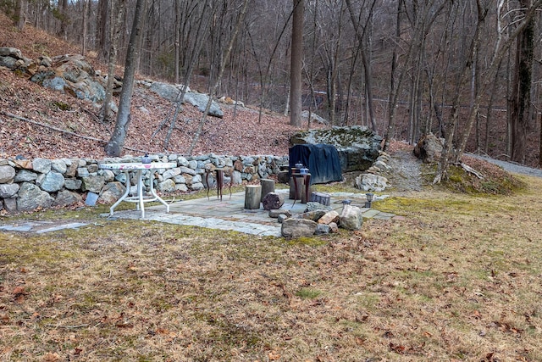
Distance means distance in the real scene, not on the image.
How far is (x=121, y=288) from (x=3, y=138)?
4.65 meters

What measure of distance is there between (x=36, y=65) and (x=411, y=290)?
953cm

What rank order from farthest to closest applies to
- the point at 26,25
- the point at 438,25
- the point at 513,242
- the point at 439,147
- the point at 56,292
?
the point at 438,25 → the point at 26,25 → the point at 439,147 → the point at 513,242 → the point at 56,292

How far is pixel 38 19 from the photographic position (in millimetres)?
15383

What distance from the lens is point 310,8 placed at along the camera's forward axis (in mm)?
16281

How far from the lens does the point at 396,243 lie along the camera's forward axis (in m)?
3.75

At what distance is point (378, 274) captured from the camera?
287 centimetres

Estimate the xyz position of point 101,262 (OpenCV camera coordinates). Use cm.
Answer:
(-141, 68, 295)

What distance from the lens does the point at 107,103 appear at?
8.15 metres

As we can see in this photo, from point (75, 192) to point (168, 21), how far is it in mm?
18020

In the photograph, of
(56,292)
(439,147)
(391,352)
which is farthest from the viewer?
(439,147)

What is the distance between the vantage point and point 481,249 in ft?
11.8

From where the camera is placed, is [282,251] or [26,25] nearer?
[282,251]

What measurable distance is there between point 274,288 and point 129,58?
20.2 ft

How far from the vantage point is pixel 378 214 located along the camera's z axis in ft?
17.5

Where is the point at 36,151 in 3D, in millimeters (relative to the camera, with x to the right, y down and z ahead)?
(-3750, -475, 5680)

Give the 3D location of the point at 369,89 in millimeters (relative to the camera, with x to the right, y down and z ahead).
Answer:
(3607, -3344, 12969)

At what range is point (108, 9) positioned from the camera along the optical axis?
12320 mm

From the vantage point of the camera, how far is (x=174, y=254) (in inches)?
127

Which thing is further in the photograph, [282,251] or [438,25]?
[438,25]

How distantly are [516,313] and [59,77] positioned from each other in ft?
31.9

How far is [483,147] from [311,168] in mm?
15219

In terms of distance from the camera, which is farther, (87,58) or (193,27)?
(193,27)
